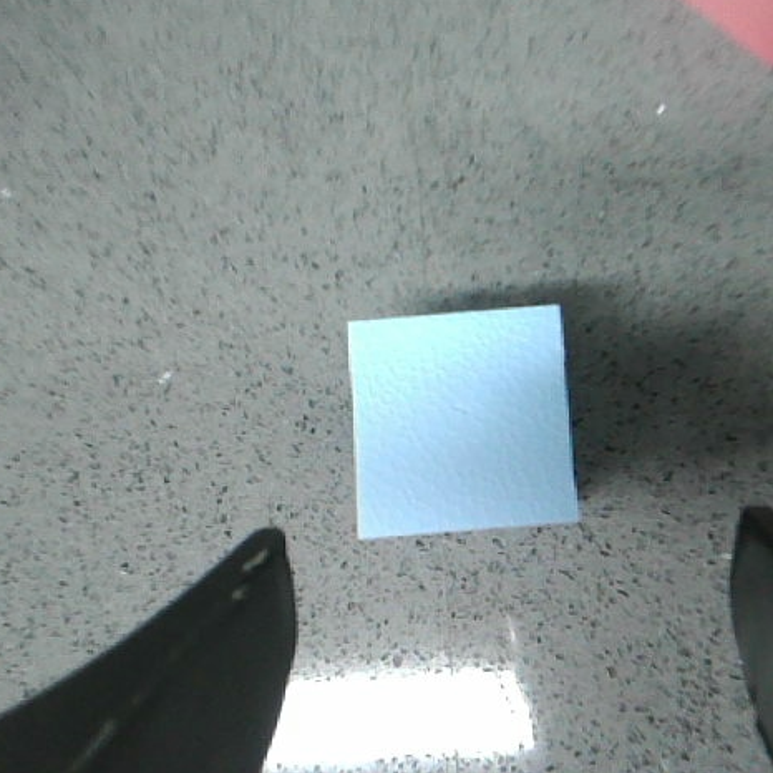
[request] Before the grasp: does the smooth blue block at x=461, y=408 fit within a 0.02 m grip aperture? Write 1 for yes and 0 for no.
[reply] 0
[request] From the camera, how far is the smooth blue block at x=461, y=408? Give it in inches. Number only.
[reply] 8.9
